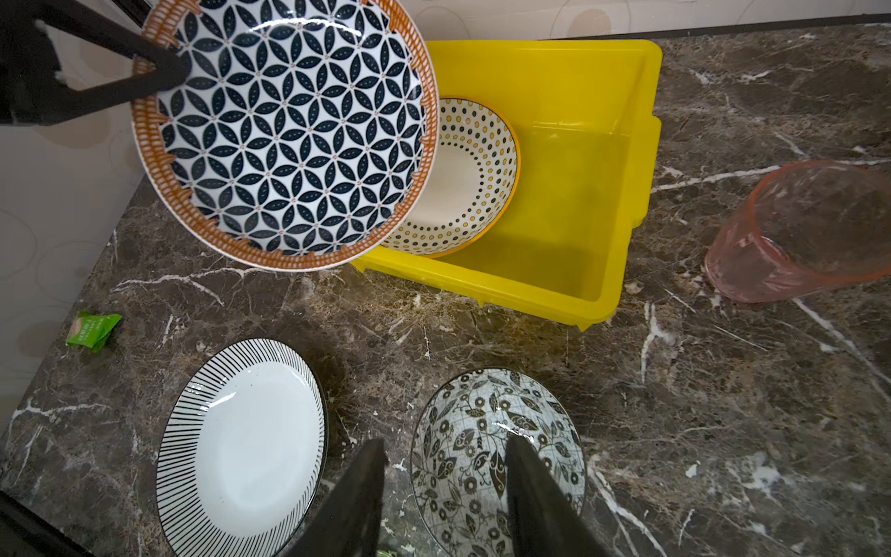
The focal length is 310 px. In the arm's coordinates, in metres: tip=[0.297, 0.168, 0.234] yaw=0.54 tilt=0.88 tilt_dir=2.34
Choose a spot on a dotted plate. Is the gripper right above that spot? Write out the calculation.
Dotted plate: at (471, 184)
Going straight down, the gripper lands at: (499, 425)
Error right in the image ≈ -0.018 m
Error up in the image ≈ 0.239 m
Image right, in the arm's axes = (cos(yaw), sin(yaw)) = (cos(0.54), sin(0.54)) = (0.858, 0.514)
Image up, in the arm's axes = (-sin(yaw), cos(yaw)) = (-0.514, 0.858)
Move = error right × image right + error up × image up = -0.018 × (0.858, 0.514) + 0.239 × (-0.514, 0.858) = (-0.138, 0.196) m
New position = tip + move = (0.297, 0.168) + (-0.138, 0.196) = (0.159, 0.364) m
Distance to move = √((-0.138)² + 0.196²) = 0.240 m
Lined up (within 0.02 m)? 0.240 ≥ 0.02, so no
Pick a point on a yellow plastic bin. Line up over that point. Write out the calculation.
Yellow plastic bin: at (573, 91)
Going straight down, the gripper lands at: (499, 425)
Error right in the image ≈ 0.099 m
Error up in the image ≈ 0.300 m
Image right, in the arm's axes = (cos(yaw), sin(yaw)) = (cos(0.54), sin(0.54)) = (0.858, 0.514)
Image up, in the arm's axes = (-sin(yaw), cos(yaw)) = (-0.514, 0.858)
Move = error right × image right + error up × image up = 0.099 × (0.858, 0.514) + 0.300 × (-0.514, 0.858) = (-0.069, 0.308) m
New position = tip + move = (0.297, 0.168) + (-0.069, 0.308) = (0.228, 0.476) m
Distance to move = √((-0.069)² + 0.308²) = 0.316 m
Already lined up (within 0.02 m)? 0.316 ≥ 0.02, so no
